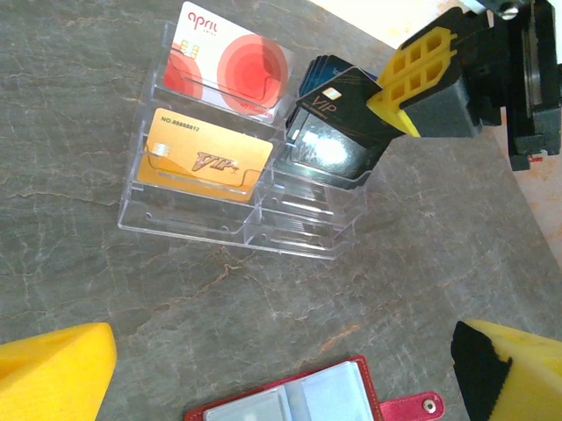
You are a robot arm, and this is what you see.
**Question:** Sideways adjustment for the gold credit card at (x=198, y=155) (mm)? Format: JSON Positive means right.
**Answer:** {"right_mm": -58}

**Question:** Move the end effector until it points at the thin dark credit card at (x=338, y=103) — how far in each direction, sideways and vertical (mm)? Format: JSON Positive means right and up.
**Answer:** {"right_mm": 39, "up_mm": 36}

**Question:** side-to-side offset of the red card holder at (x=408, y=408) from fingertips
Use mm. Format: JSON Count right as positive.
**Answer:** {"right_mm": 111}

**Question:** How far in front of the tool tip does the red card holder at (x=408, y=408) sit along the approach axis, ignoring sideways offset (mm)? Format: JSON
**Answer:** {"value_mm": 125}

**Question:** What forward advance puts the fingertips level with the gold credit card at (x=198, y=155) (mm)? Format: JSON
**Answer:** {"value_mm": 162}

